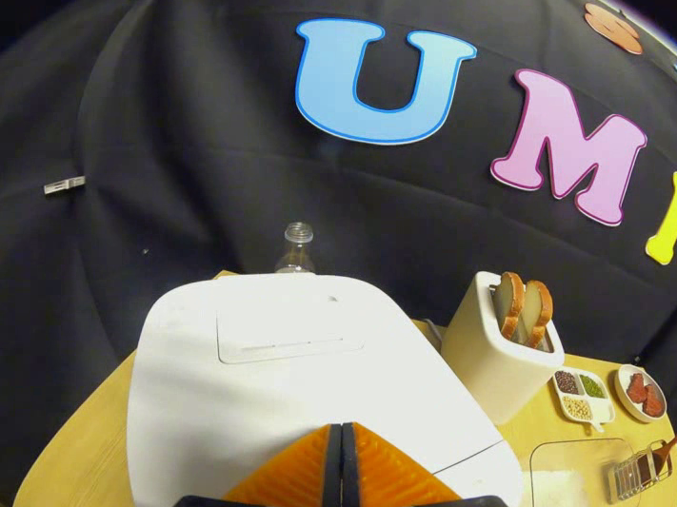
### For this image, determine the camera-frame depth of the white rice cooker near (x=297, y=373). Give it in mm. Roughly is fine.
184

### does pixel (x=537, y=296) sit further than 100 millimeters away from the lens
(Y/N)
Y

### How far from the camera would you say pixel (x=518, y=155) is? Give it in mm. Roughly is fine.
462

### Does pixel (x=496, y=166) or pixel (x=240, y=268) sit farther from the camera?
pixel (x=240, y=268)

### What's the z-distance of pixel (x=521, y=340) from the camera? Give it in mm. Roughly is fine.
316

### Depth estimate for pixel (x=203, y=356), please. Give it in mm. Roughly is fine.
184

